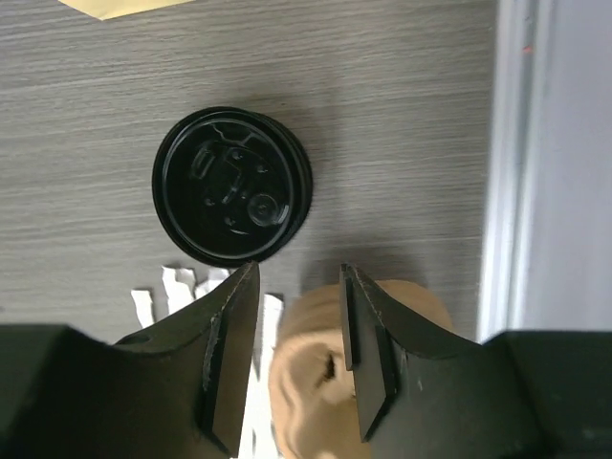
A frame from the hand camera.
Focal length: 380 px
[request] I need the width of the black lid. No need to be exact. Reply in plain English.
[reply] Edge to edge, the black lid spans 0.09 metres.
